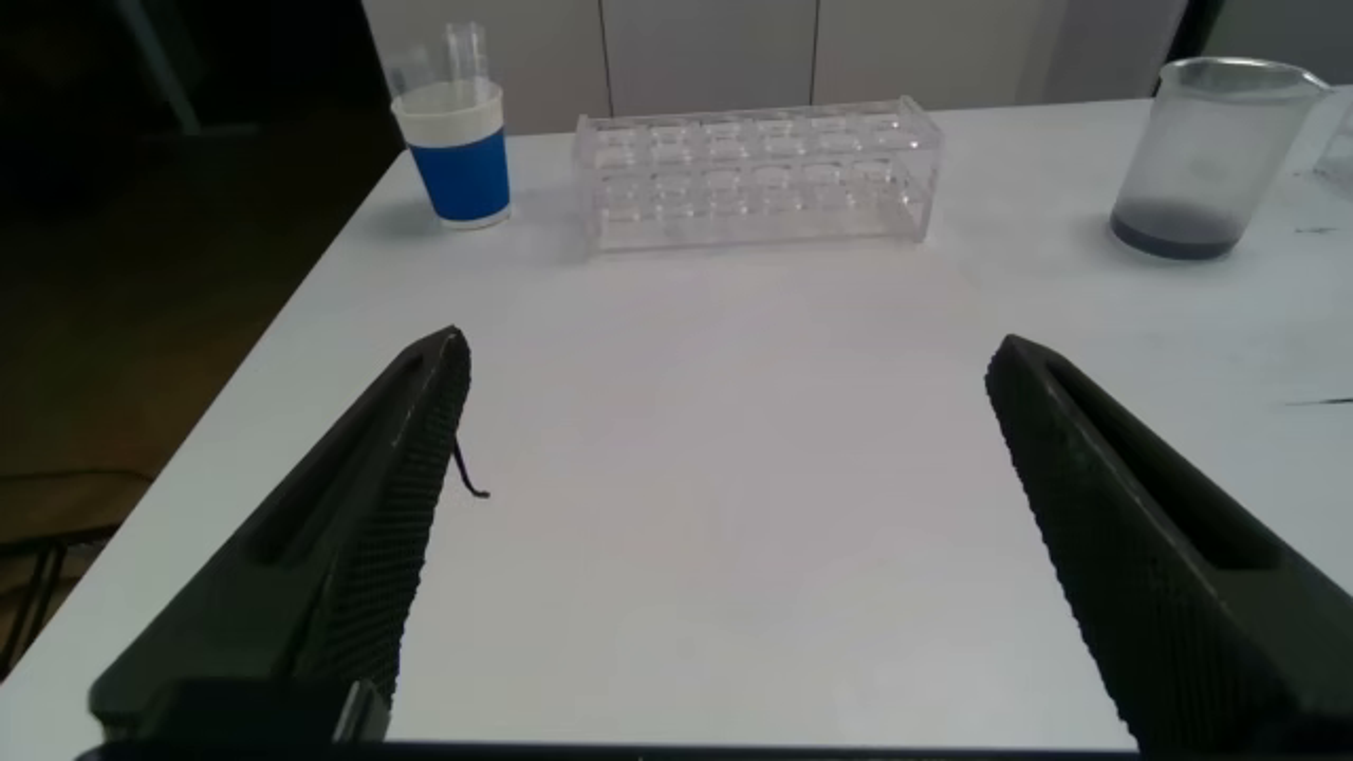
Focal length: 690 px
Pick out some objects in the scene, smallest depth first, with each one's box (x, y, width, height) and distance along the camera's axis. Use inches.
1. clear plastic beaker: [1110, 57, 222, 203]; 15.1 in
2. blue and white cup: [391, 78, 118, 150]; 18.6 in
3. clear plastic beaker: [383, 21, 114, 93]; 19.2 in

